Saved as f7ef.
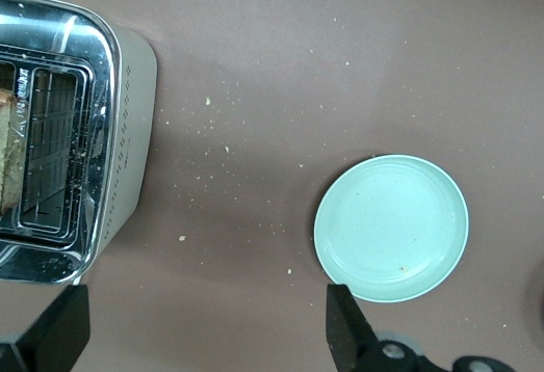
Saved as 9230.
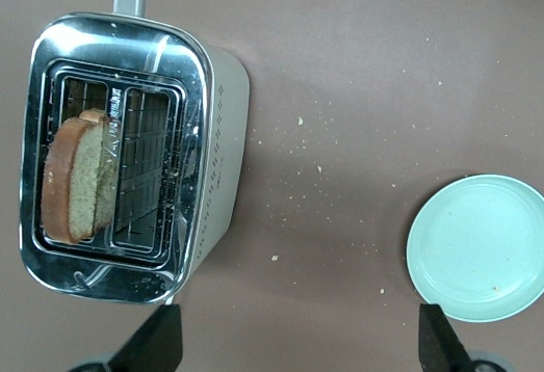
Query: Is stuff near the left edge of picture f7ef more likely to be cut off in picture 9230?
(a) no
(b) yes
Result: (a)
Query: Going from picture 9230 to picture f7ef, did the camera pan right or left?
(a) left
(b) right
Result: (b)
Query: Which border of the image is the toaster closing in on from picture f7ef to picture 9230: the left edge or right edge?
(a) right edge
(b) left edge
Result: (a)
